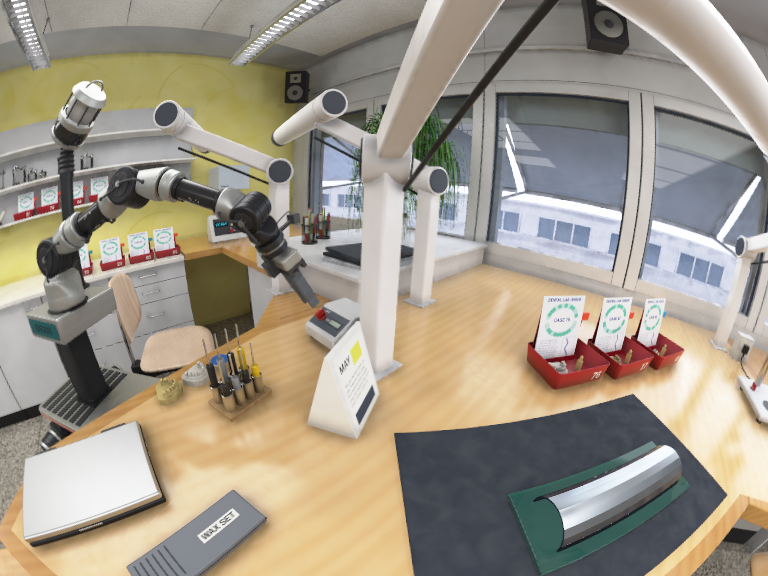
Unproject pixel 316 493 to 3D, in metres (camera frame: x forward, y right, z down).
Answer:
(0.355, -0.100, 0.305)

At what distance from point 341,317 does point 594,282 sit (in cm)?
140.8

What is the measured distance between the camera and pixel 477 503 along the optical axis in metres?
0.340

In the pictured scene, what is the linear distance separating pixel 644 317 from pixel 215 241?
2.592m

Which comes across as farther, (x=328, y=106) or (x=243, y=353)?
(x=328, y=106)

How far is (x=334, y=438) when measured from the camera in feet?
1.536

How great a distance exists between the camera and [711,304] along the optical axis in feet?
2.787

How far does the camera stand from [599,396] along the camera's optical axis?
55.6cm

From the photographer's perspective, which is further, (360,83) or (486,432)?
(360,83)

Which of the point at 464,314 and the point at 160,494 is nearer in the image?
the point at 160,494

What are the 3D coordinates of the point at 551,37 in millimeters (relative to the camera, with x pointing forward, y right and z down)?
(1073, 984, -1471)

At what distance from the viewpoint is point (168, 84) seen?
1.613m

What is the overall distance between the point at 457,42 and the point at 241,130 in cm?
286.0

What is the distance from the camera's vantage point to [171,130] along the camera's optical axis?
0.669m

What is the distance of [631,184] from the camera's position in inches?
42.19

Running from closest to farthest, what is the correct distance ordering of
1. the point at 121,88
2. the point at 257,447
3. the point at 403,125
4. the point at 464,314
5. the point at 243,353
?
the point at 403,125, the point at 257,447, the point at 243,353, the point at 464,314, the point at 121,88

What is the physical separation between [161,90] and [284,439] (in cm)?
285.0

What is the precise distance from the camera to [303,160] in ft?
9.065

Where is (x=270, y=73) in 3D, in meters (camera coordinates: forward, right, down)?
(2.297, -1.165, -2.202)

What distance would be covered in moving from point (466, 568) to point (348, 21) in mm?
2647

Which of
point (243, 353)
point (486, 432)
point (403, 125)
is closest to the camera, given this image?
point (403, 125)

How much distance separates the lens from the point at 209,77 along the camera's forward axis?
1.868 meters

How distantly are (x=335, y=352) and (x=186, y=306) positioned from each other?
1924 mm
